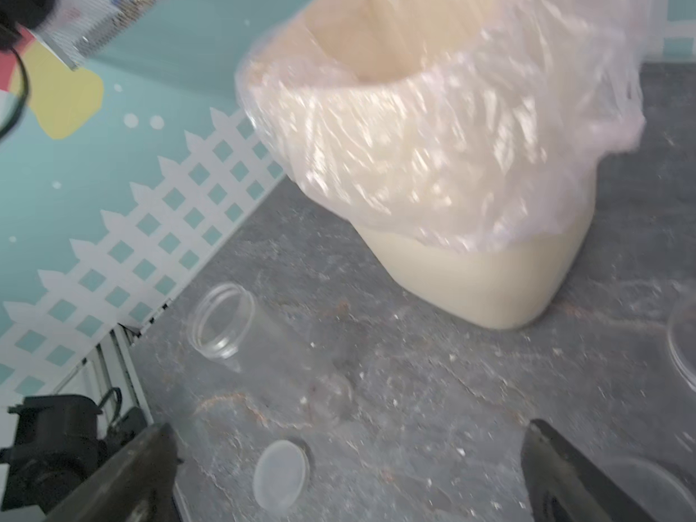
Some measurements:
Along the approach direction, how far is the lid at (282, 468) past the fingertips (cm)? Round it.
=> 17
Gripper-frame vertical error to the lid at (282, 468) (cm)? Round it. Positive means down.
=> 26
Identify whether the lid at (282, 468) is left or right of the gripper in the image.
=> left
